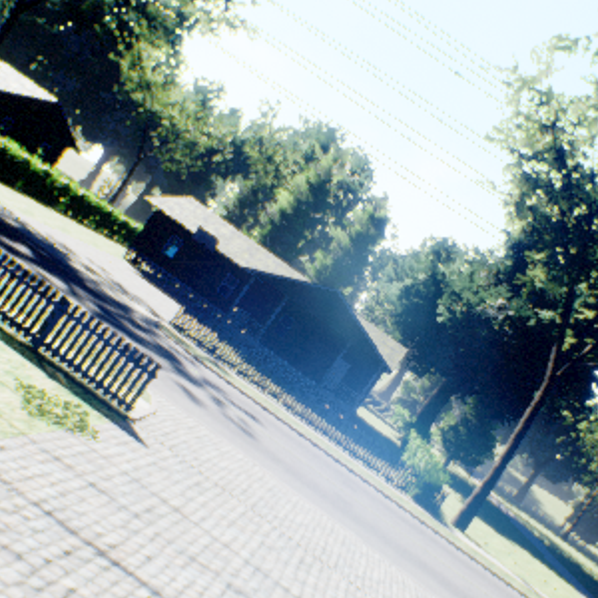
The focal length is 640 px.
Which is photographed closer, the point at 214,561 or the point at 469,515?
the point at 214,561

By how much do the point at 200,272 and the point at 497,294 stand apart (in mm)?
23403

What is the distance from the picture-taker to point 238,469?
14.8m

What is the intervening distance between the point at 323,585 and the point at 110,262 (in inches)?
1250

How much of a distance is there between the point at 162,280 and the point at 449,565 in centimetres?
3764

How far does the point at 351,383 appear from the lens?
4475 cm

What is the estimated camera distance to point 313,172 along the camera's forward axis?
8078 centimetres

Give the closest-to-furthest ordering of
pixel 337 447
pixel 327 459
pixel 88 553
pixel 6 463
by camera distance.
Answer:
pixel 88 553 → pixel 6 463 → pixel 327 459 → pixel 337 447

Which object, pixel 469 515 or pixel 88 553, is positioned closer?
pixel 88 553

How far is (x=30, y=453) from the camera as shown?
9.34 m

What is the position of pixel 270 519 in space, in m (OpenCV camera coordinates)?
(-0.55, 4.62, 13.06)

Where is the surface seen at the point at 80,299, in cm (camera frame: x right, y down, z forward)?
(-724, 15, 2256)

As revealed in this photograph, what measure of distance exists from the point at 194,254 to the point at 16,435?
126ft

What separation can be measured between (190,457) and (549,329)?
4021cm

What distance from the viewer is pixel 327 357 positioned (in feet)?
148

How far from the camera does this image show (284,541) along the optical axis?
40.5 ft

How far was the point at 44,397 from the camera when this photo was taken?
11.6 metres

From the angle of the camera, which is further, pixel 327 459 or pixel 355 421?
pixel 355 421

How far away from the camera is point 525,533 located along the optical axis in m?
51.2

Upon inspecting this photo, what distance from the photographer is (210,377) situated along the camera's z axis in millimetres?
24546

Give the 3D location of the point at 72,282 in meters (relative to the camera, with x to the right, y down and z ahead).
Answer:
(-8.24, -0.50, 24.84)

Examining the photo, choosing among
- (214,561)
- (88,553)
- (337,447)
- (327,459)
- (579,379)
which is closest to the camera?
(88,553)

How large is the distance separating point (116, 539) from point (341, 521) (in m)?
9.22
